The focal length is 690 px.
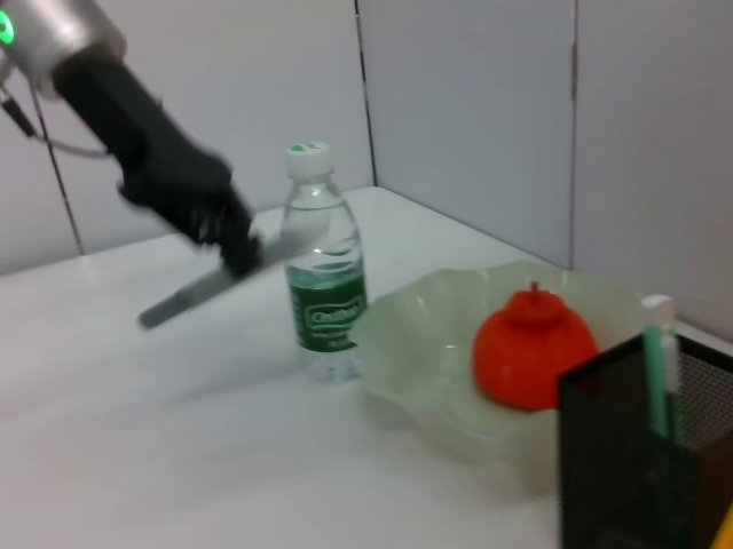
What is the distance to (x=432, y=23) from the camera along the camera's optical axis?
0.763 meters

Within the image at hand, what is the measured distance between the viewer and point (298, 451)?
46.4 cm

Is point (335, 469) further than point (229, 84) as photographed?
No

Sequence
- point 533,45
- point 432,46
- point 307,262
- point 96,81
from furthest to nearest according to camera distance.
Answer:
point 432,46
point 533,45
point 307,262
point 96,81

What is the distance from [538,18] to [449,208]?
0.282m

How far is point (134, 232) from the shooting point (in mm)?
885

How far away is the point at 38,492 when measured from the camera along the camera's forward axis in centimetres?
45.3

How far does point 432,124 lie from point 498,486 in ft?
1.680

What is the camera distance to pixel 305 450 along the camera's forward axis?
46.4cm

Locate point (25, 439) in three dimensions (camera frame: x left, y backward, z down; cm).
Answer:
(25.3, -50.9, 11.9)

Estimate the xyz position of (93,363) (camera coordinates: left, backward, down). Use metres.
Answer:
(0.242, -0.603, 0.075)

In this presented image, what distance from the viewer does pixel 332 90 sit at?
93.2 cm

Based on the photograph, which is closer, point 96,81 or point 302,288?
point 96,81

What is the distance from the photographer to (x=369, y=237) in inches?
32.23

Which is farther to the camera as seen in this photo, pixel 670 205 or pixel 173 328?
pixel 173 328

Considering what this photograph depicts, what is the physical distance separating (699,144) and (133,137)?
0.387m

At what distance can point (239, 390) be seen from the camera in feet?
1.772

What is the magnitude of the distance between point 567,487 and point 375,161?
715 millimetres

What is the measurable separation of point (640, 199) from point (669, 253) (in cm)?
4.9

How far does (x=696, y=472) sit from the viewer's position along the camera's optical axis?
266mm

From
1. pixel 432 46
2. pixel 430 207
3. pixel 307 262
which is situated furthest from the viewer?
pixel 430 207

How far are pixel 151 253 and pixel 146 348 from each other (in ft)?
0.807

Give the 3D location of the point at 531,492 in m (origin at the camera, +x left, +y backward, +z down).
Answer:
(-0.092, -0.408, 0.127)
